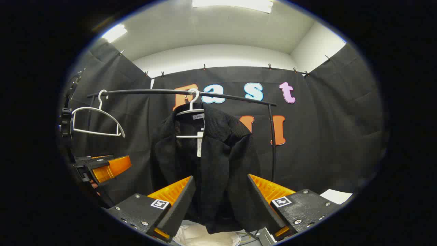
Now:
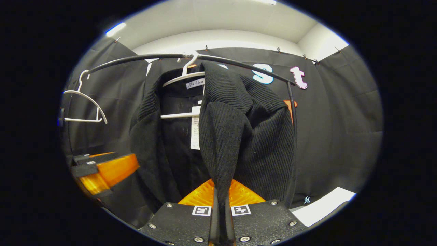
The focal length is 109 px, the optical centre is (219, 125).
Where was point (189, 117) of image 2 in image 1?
[196, 138]
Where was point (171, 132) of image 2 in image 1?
[183, 146]
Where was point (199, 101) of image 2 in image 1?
[201, 129]
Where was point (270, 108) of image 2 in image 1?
[239, 136]
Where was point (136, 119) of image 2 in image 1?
[159, 138]
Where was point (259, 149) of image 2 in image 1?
[233, 156]
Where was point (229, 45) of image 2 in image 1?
[224, 64]
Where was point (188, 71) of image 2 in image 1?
[193, 107]
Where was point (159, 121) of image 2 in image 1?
[175, 139]
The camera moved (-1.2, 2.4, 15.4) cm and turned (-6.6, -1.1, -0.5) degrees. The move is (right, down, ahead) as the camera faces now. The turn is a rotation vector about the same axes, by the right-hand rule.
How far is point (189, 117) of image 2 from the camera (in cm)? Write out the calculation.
Same point in image 1: (196, 138)
Lens distortion: small
Without the rotation = (196, 138) rotated by (6.6, 1.1, 0.5) degrees = (198, 125)
Parallax in x = 198 - 189 = 9 px, too small to triangulate
Depth ~ 22.9 cm
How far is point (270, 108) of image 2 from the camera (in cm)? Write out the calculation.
Same point in image 1: (239, 136)
Lens distortion: too large to triangulate
Depth ~ 14.7 cm
